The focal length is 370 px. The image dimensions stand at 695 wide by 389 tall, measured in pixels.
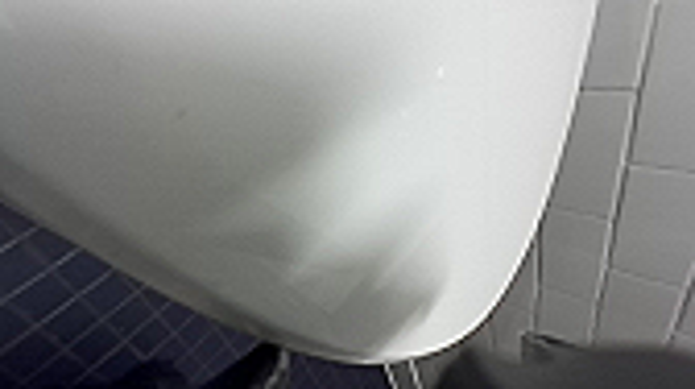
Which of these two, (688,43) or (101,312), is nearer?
(688,43)

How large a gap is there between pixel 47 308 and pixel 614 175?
711mm

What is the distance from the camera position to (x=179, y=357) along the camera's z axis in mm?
624

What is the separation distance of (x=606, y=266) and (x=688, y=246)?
9.4cm

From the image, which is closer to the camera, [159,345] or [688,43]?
[688,43]

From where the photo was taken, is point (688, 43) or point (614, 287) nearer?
point (688, 43)

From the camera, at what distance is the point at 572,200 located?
47.7cm

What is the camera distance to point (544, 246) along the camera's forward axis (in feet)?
1.780

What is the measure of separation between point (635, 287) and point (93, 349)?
0.747 meters

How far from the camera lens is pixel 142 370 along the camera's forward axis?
56.9 centimetres

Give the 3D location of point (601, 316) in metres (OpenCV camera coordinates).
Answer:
(0.386, 0.166, 0.549)

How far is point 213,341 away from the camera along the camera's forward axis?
2.190 feet

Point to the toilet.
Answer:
(291, 155)

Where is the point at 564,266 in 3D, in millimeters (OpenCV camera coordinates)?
(326, 91, 541)

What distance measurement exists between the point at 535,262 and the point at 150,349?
615mm

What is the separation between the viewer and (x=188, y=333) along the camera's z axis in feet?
2.057

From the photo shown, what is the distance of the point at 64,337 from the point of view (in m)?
0.487

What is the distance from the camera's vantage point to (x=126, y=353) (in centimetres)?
55.4
